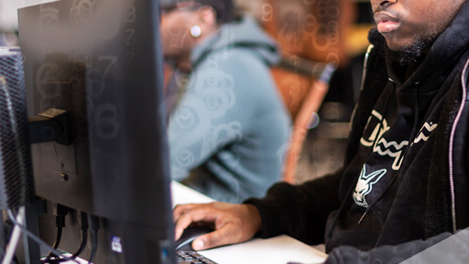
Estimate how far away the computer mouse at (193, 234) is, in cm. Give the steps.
Opposite edges: (175, 249), (211, 227)
Physical span: about 8.8 cm
Span in pixels = sqrt((211 - 175)^2 + (249 - 227)^2) = 42 px
Focal length: about 620 px
Distance from the camera = focal length * physical span / span in pixels = 620 * 8.8 / 42 = 129.9 cm
